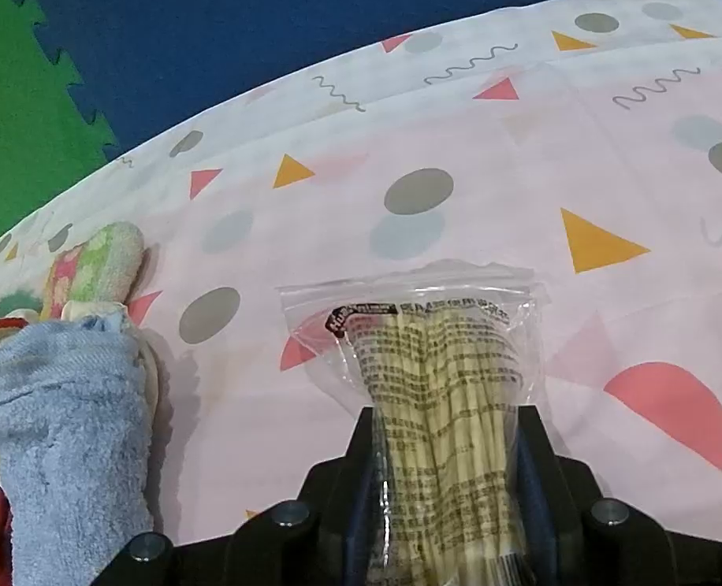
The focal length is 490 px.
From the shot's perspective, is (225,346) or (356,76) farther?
(356,76)

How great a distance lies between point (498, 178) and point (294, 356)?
0.108 m

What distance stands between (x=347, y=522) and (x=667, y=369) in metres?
0.096

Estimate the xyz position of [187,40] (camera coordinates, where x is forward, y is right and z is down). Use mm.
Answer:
(350, -154, -207)

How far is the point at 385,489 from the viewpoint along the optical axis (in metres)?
0.098

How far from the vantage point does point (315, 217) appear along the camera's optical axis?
0.219 m

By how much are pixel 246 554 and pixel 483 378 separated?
6.9cm

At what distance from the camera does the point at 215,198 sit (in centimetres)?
27.1

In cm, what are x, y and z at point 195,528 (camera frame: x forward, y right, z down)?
(13.7, -5.6, 7.4)

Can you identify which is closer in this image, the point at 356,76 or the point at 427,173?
the point at 427,173

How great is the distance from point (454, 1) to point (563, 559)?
0.379m

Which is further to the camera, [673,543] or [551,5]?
[551,5]

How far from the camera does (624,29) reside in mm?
252

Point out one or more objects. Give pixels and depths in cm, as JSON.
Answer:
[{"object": "striped towel", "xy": [94, 261], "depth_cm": 22.7}, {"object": "rolled light blue towel", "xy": [65, 457], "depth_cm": 12.6}]

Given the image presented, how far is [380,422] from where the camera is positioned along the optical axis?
108mm

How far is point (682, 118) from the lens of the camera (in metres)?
0.177

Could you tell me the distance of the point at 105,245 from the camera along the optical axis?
233 mm

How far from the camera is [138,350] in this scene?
165 mm
